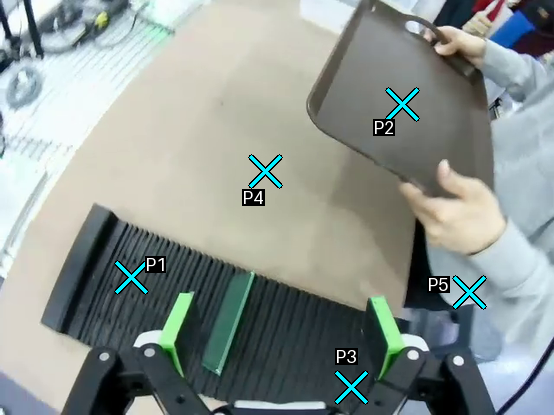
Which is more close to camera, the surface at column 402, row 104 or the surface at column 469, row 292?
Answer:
The surface at column 402, row 104
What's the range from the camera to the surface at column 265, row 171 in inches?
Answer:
19.6 in
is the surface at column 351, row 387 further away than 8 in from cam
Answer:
Yes
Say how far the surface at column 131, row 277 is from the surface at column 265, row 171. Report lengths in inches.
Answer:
10.3 in
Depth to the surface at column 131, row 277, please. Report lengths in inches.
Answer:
14.4 in
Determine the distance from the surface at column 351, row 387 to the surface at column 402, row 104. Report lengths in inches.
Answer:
15.9 in
